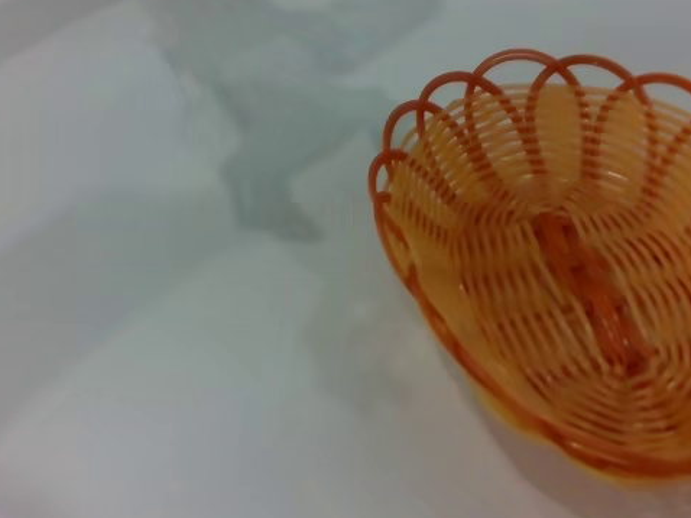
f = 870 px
Point (234,122) has a depth from the camera of 43.6 cm.
The picture puts point (122,31) at a depth of 50.7 cm.
In the real scene, point (178,456) and point (101,255) are separated by 11.2 cm, point to point.
In camera coordinates, point (178,456) has a depth of 29.9 cm.
Straight-line distance, point (234,122) to point (338,172): 6.9 cm.
The z-distance from the camera to point (474,497) is 27.9 cm.
